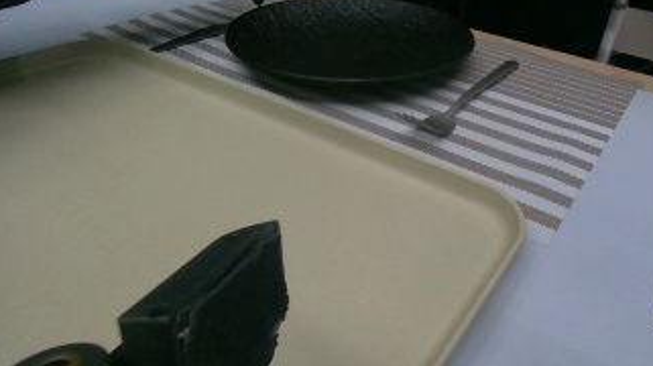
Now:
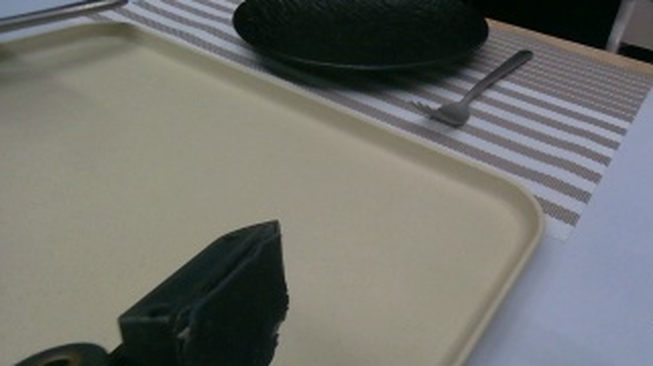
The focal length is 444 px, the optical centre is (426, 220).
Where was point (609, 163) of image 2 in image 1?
[591, 169]
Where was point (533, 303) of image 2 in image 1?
[515, 305]
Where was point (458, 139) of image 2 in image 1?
[444, 148]
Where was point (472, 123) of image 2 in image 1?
[458, 132]
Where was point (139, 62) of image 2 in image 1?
[133, 78]
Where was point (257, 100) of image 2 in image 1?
[248, 114]
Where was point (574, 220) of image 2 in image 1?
[556, 225]
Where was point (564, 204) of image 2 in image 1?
[546, 209]
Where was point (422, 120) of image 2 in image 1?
[408, 131]
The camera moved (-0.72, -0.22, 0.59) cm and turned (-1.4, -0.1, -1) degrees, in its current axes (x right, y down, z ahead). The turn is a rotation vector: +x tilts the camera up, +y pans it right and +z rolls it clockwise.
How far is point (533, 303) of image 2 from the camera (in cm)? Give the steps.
Match in image 1: (515, 305)
Lens distortion: small
With the camera's turn undone = (515, 305) rotated by (1.4, 0.1, 1) degrees = (514, 295)
Parallax in x = 514 - 533 = -19 px
Pixels from centre = 514 - 426 = 88 px
Depth = (focal length × move right - pixels from centre × move ahead) / parallax = (444 × (-0.72) - 88 × 0.59) / (-19) = (-319.68 - 51.92) / (-19) = -371.6 / (-19) = 19.6 cm
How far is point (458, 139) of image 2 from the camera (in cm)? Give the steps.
Match in image 1: (444, 148)
Lens distortion: small
With the camera's turn undone = (444, 148) rotated by (1.4, 0.1, 1) degrees = (446, 137)
Parallax in x = 446 - 458 = -12 px
Pixels from centre = 446 - 426 = 20 px
Depth = (focal length × move right - pixels from centre × move ahead) / parallax = (444 × (-0.72) - 20 × 0.59) / (-12) = (-319.68 - 11.8) / (-12) = -331.48 / (-12) = 27.6 cm
